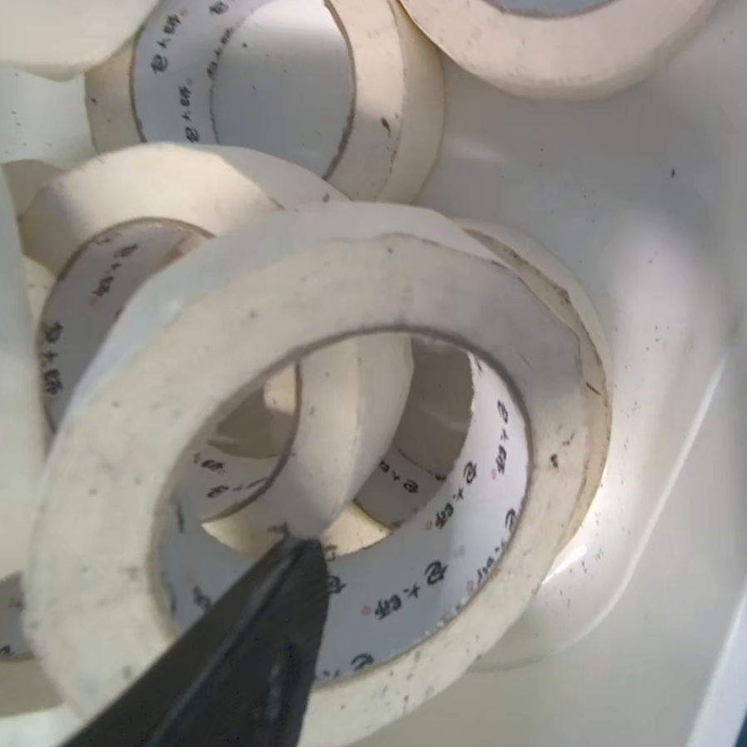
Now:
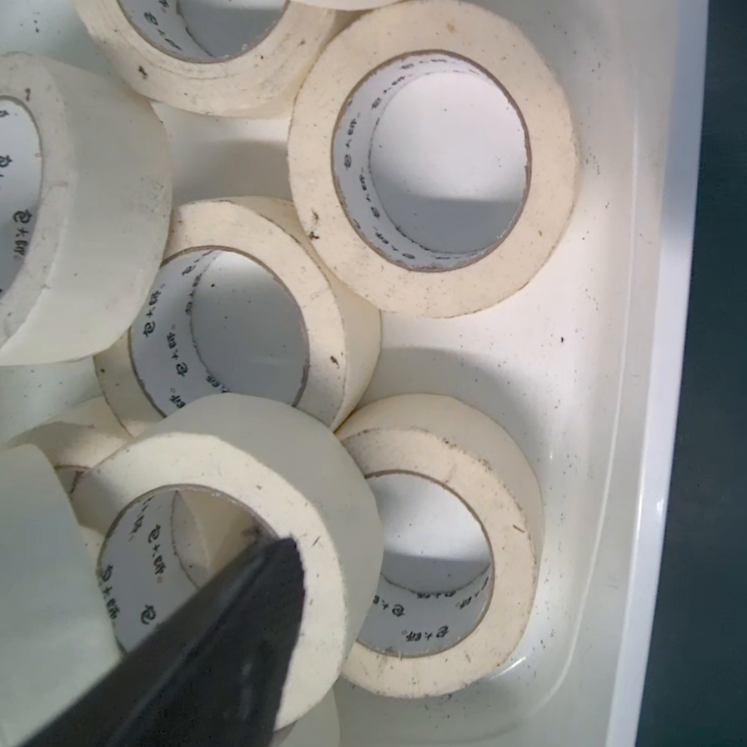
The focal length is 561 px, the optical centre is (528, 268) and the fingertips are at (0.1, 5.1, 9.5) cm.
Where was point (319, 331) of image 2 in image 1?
[372, 81]
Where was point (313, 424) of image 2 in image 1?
[347, 197]
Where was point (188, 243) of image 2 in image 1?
out of view
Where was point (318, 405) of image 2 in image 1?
[355, 182]
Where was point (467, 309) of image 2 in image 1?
[572, 74]
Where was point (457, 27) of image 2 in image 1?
out of view
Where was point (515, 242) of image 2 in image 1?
out of view
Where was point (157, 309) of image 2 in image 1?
[173, 44]
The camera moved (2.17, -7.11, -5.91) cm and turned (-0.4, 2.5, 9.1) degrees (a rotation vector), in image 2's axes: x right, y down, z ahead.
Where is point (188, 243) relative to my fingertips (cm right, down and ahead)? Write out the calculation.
Match in image 1: out of view, so can't triangulate
Depth by eye ≈ 23.6 cm
Right of the camera = (x - centre x) * depth / focal length = (188 - 528) * 23.6 / 561 = -14.3 cm
Down from the camera = (y - centre y) * depth / focal length = (243 - 268) * 23.6 / 561 = -1.1 cm
Offset = (right, down, depth) - fingertips = (-14.3, -1.1, 23.6) - (0.1, 5.1, 9.5) = (-14.4, -6.2, 14.1) cm
Between the fingers? no
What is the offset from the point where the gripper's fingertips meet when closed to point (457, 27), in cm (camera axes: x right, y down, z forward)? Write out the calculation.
Match in image 1: out of view, so can't triangulate
Depth by eye ≈ 21.6 cm
Right of the camera ≈ -2.7 cm
Down from the camera ≈ -8.6 cm
Offset = (right, down, depth) - fingertips = (-2.7, -8.6, 21.6) - (0.1, 5.1, 9.5) = (-2.8, -13.7, 12.1) cm
Between the fingers? no
